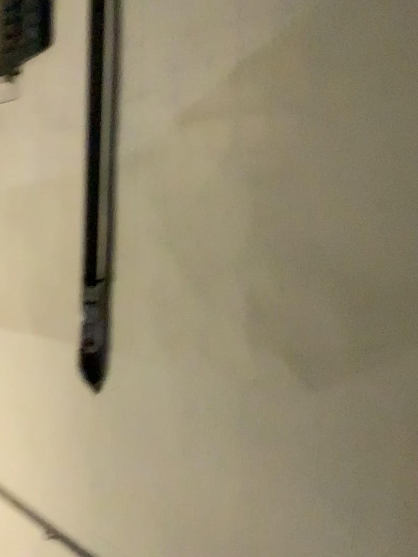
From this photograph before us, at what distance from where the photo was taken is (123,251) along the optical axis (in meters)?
4.45

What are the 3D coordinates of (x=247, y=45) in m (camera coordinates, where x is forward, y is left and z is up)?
(3.45, -0.16, 0.98)

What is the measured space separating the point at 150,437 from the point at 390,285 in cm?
180

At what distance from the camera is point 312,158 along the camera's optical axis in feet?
10.3

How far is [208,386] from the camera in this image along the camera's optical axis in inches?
147

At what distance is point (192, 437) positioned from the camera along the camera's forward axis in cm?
384

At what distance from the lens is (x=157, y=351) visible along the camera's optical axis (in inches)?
162

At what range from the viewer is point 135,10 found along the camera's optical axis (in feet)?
14.1

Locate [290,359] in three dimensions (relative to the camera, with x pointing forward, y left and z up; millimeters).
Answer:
(3261, -314, -316)

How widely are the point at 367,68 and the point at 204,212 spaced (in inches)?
44.8

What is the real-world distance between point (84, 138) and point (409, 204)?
8.51 ft

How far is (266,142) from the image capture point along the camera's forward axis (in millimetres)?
3371

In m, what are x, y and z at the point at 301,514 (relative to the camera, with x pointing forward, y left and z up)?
(3.20, -0.35, -0.90)

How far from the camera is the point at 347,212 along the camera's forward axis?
9.80 ft

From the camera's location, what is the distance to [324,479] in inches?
122
